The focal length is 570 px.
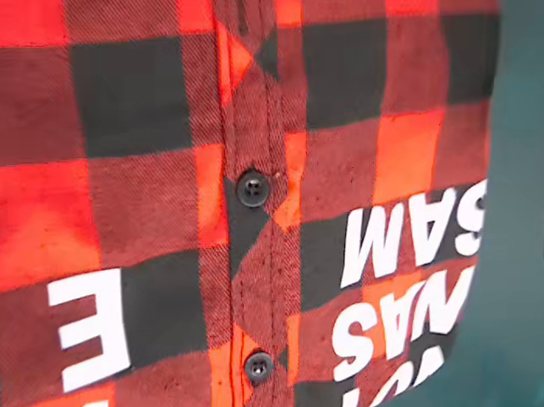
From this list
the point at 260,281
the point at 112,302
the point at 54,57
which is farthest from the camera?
the point at 260,281

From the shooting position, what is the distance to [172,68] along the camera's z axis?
195 millimetres

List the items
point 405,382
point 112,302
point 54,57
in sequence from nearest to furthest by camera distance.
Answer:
point 54,57 < point 112,302 < point 405,382

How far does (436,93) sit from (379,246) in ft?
0.224

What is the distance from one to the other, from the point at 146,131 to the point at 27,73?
0.043m

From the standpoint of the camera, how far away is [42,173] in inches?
7.24

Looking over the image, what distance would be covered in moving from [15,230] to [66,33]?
0.064 meters

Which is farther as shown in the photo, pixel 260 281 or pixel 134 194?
pixel 260 281

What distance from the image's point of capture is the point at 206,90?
201 mm

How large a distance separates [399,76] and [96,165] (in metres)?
0.130

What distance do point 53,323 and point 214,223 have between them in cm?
6.4

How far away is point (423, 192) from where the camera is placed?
0.263 meters

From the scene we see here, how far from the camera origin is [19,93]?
0.583 feet

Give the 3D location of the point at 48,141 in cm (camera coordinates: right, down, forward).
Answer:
(-7.5, -2.0, 18.3)

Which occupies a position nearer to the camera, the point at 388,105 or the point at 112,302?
the point at 112,302

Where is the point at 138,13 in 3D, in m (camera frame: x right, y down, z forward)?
(-0.047, -0.063, 0.189)

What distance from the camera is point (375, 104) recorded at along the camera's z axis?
0.777 feet

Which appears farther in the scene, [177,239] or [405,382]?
[405,382]

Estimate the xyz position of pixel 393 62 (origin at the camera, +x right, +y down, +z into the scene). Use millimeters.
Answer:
(51, -57, 239)

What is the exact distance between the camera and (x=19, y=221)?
7.18 inches

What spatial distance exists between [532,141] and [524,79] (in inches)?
1.49

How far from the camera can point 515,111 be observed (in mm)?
345

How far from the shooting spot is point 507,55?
0.330m
